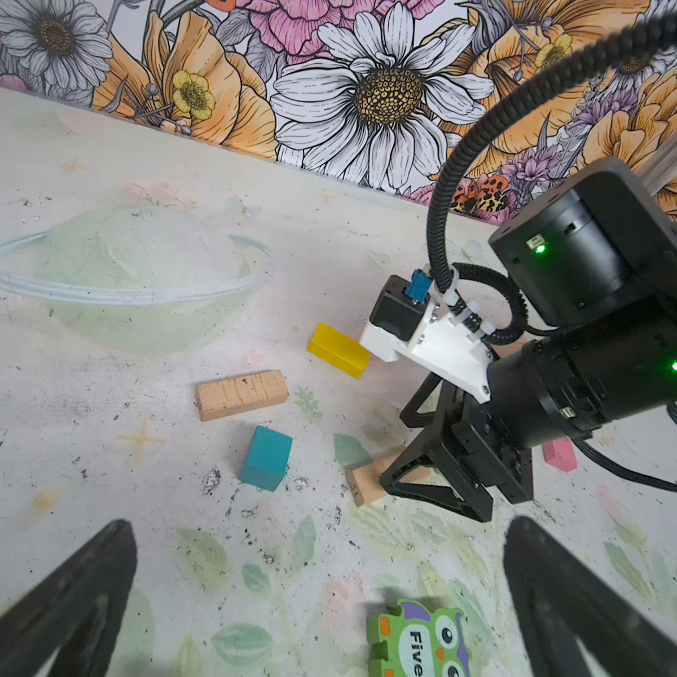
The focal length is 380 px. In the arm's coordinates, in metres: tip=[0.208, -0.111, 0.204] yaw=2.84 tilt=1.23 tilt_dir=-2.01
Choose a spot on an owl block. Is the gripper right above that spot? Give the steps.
Owl block: pixel (417, 640)
Going straight down, the gripper lands at: (206, 640)
Offset right in the image ≈ 0.135 m
Offset up in the image ≈ 0.000 m
Image right, in the arm's axes = (cos(yaw), sin(yaw)) = (cos(2.84), sin(2.84)) = (-0.955, 0.297)
Image up, in the arm's axes = (-sin(yaw), cos(yaw)) = (-0.297, -0.955)
Move = offset right × image right + offset up × image up = 0.135 × (-0.955, 0.297) + 0.000 × (-0.297, -0.955) = (-0.129, 0.040) m
New position = tip + move = (0.208, -0.111) + (-0.129, 0.040) = (0.079, -0.071) m
Length of the move = √((-0.129)² + 0.040²) = 0.135 m
Lined up (within 0.02 m)? 0.135 ≥ 0.02, so no
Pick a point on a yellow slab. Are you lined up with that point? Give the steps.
Yellow slab: pixel (338, 348)
Going straight down, the gripper lands at: (206, 640)
Offset right in the image ≈ 0.087 m
Offset up in the image ≈ 0.220 m
Image right, in the arm's axes = (cos(yaw), sin(yaw)) = (cos(2.84), sin(2.84)) = (-0.955, 0.297)
Image up, in the arm's axes = (-sin(yaw), cos(yaw)) = (-0.297, -0.955)
Move = offset right × image right + offset up × image up = 0.087 × (-0.955, 0.297) + 0.220 × (-0.297, -0.955) = (-0.148, -0.184) m
New position = tip + move = (0.208, -0.111) + (-0.148, -0.184) = (0.060, -0.295) m
Length of the move = √((-0.148)² + (-0.184)²) = 0.236 m
Lined up (within 0.02 m)? 0.236 ≥ 0.02, so no
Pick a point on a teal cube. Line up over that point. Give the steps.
Teal cube: pixel (263, 473)
Going straight down, the gripper lands at: (206, 640)
Offset right in the image ≈ 0.020 m
Offset up in the image ≈ 0.087 m
Image right, in the arm's axes = (cos(yaw), sin(yaw)) = (cos(2.84), sin(2.84)) = (-0.955, 0.297)
Image up, in the arm's axes = (-sin(yaw), cos(yaw)) = (-0.297, -0.955)
Move = offset right × image right + offset up × image up = 0.020 × (-0.955, 0.297) + 0.087 × (-0.297, -0.955) = (-0.045, -0.077) m
New position = tip + move = (0.208, -0.111) + (-0.045, -0.077) = (0.163, -0.188) m
Length of the move = √((-0.045)² + (-0.077)²) = 0.089 m
Lined up already (within 0.02 m)? 0.089 ≥ 0.02, so no
